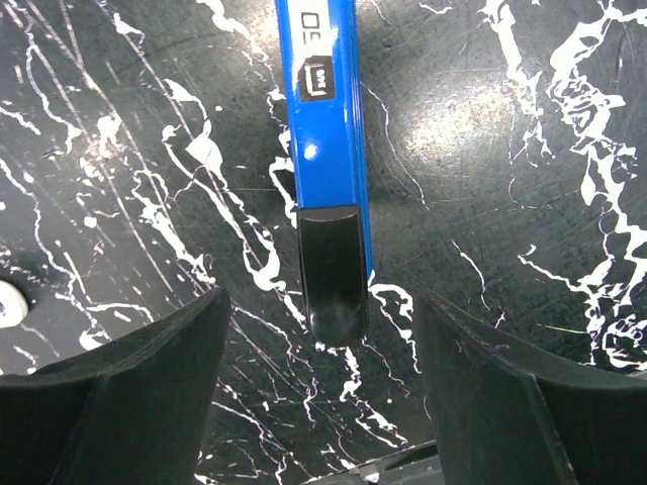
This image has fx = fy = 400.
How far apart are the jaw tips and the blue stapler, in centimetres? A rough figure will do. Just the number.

10

